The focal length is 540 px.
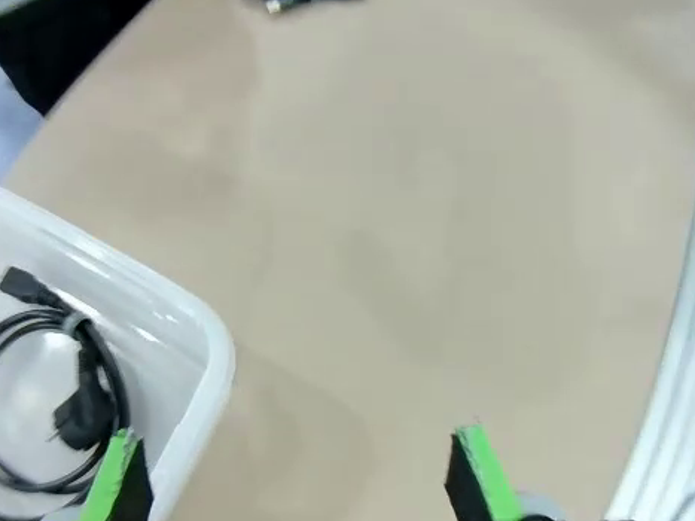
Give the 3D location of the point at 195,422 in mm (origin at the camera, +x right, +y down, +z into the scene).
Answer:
(-76, 81, 257)

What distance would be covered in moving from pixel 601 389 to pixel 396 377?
0.160 meters

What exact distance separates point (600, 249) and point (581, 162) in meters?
0.083

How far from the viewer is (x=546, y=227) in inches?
16.65

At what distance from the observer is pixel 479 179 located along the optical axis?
1.441 ft

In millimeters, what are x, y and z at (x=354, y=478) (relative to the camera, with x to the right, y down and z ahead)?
(7, 148, 347)

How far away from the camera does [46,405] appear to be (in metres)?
0.356

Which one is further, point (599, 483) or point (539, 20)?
point (539, 20)

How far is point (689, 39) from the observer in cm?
52.9

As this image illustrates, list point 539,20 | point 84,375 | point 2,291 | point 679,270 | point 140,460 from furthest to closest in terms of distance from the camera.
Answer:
point 539,20 > point 679,270 > point 2,291 > point 84,375 > point 140,460

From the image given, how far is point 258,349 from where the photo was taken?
38.2 cm

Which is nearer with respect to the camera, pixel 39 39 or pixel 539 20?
pixel 539 20

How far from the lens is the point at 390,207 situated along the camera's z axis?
42.8cm

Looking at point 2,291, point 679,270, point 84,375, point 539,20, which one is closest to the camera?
point 84,375

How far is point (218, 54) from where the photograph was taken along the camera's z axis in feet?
1.628

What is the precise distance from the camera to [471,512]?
0.113 metres

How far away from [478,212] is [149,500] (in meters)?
0.356

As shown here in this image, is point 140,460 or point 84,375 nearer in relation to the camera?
point 140,460

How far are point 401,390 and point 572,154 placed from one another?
26.2 cm

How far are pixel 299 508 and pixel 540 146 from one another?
358mm

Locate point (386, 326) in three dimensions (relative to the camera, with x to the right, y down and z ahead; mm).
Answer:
(28, 48, 390)

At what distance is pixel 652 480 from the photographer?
13.49 inches
